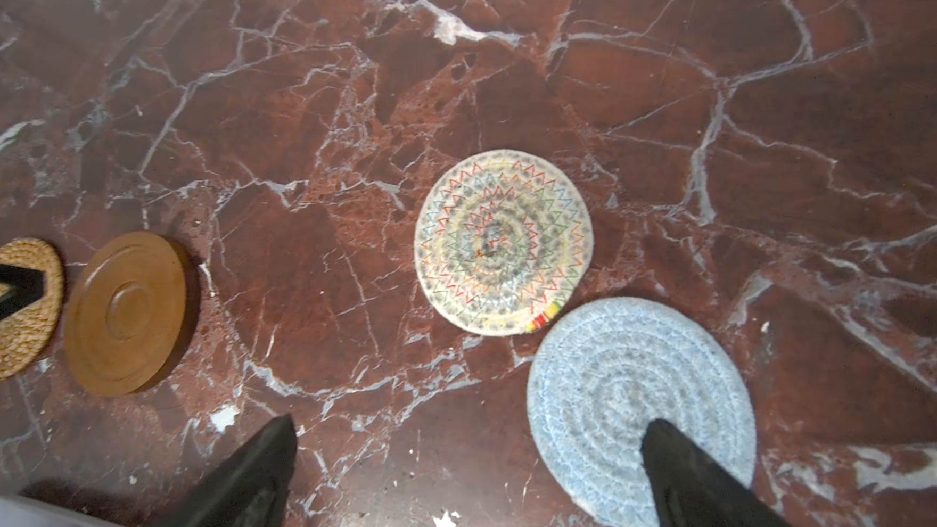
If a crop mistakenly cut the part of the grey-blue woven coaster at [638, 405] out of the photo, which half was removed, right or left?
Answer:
Right
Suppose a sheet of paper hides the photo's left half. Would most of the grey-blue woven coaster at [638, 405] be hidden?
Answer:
No
